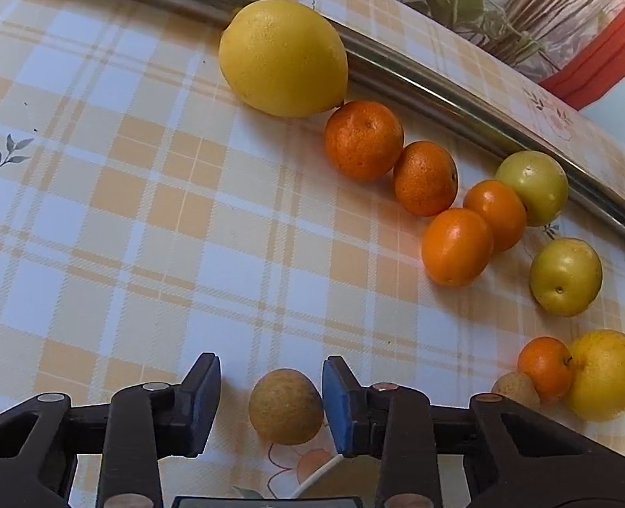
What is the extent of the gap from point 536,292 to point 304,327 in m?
0.151

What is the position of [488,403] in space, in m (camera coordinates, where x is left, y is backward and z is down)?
(-0.039, -0.095, 0.032)

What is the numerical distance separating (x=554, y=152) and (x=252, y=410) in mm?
267

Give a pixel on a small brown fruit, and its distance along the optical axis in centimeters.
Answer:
(285, 405), 15.6 centimeters

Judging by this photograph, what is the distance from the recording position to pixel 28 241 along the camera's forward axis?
6.10 inches

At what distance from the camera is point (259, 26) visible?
18.7 cm

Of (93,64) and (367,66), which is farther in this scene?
(367,66)

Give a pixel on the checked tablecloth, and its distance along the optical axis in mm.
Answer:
(21, 178), 161 mm

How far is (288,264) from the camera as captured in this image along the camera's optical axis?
0.202 meters

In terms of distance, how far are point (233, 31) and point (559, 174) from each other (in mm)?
199

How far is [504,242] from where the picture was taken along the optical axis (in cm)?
25.0

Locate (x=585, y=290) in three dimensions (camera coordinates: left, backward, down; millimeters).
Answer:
(-158, -243, 21)

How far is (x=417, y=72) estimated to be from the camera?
0.843 feet

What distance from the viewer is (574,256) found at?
0.798ft

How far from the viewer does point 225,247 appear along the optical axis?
0.629 feet

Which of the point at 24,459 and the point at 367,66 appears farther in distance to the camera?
the point at 367,66

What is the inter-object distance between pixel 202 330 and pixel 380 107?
0.431 ft

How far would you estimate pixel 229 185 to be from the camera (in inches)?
8.02

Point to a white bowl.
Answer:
(315, 475)

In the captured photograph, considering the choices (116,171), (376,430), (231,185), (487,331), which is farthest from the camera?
(487,331)
